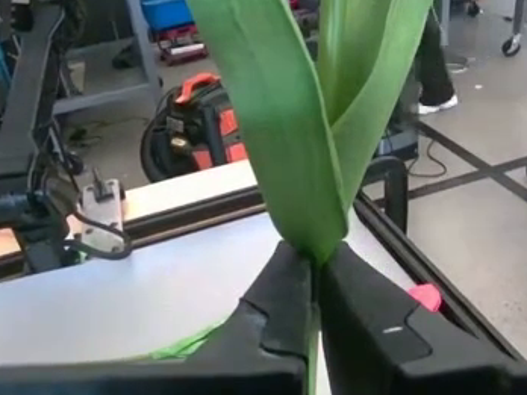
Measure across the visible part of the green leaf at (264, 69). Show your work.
Actual size ≈ 1.6 cm
Endpoints: (226, 85), (306, 54)
Size in the image = √((306 - 226)² + (85 - 54)²) = 86 px
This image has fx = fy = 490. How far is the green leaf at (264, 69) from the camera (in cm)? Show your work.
Distance from the camera = focal length × actual size / size in the image = 490 × 1.6 / 86 = 9.1 cm
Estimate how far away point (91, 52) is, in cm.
335.2
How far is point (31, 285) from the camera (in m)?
0.545
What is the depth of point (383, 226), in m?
0.556
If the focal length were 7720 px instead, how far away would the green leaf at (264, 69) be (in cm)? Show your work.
Distance from the camera = focal length × actual size / size in the image = 7720 × 1.6 / 86 = 143.6 cm
